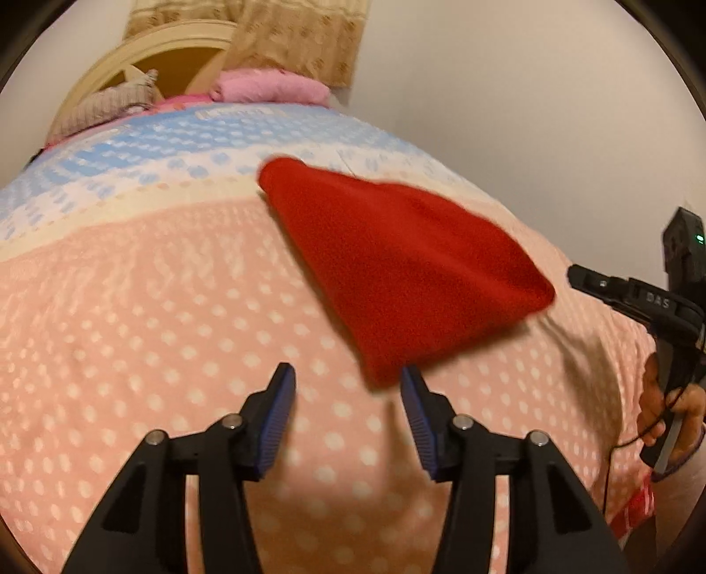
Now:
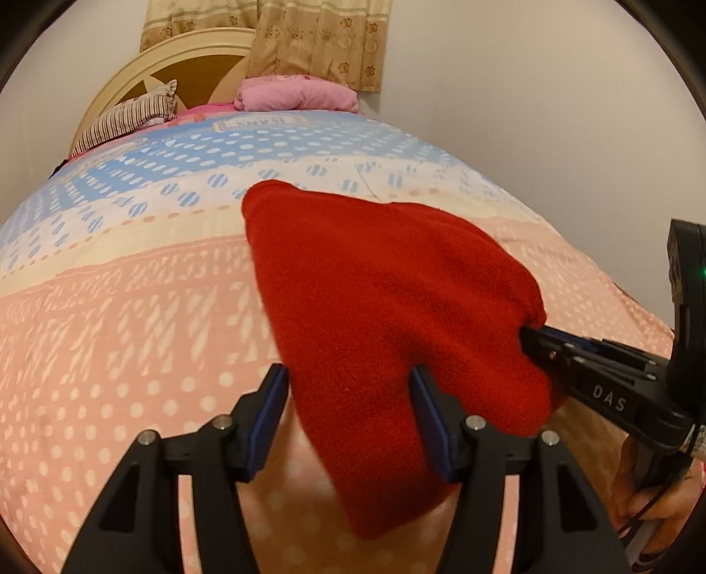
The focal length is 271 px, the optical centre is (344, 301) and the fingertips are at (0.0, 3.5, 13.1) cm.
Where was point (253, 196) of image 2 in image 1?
[270, 164]
